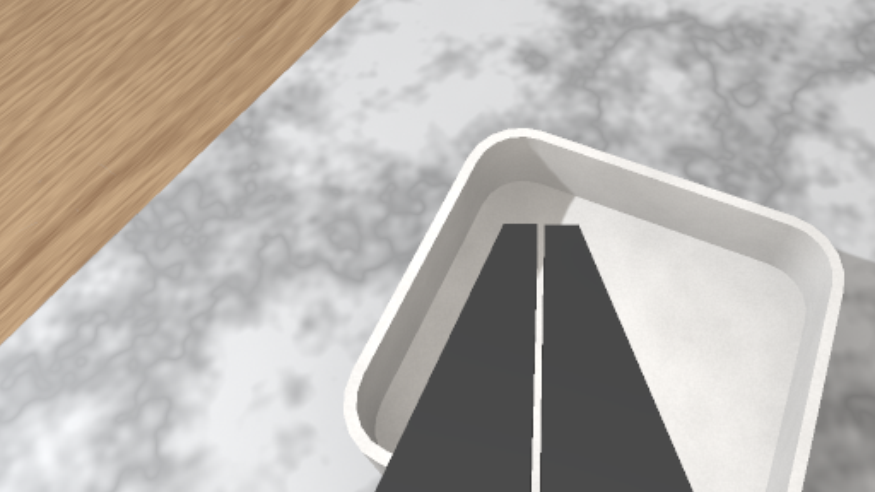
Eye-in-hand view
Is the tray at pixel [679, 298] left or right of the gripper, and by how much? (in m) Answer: Right: 0.042 m.
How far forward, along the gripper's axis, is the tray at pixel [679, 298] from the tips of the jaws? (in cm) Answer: About 11.1 cm.
